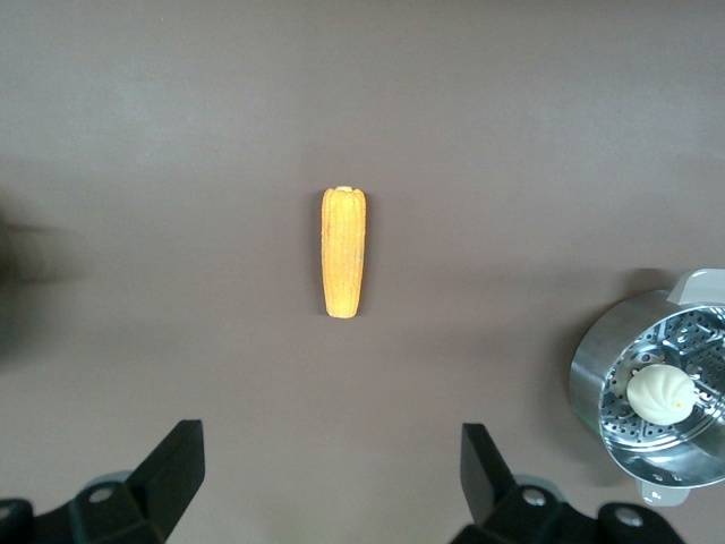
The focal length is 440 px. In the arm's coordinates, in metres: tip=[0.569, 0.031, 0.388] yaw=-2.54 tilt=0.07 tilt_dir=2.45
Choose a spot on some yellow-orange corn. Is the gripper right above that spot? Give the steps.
Yellow-orange corn: pixel (343, 253)
Where the gripper would land: (346, 269)
Gap right in the picture ≈ -0.003 m
Gap up in the picture ≈ 0.019 m
Picture right, in the arm's axes = (cos(yaw), sin(yaw)) = (cos(-2.54), sin(-2.54)) = (-0.824, -0.566)
Picture up, in the arm's axes = (-sin(yaw), cos(yaw)) = (0.566, -0.824)
Move = gap right × picture right + gap up × picture up = -0.003 × (-0.824, -0.566) + 0.019 × (0.566, -0.824) = (0.013, -0.014) m
Target = tip + move = (0.569, 0.031) + (0.013, -0.014) = (0.582, 0.017) m
Length of the move = √(0.013² + (-0.014)²) = 0.019 m
Lined up (within 0.02 m)? 0.019 < 0.02, so yes
